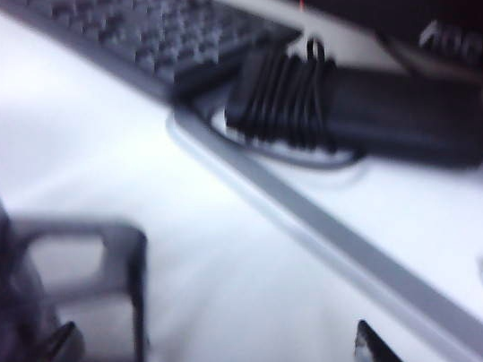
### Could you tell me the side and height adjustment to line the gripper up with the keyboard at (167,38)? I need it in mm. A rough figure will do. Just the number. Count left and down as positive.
61, -8

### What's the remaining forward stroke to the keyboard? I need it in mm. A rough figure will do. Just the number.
237

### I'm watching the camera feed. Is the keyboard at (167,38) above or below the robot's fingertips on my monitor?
above

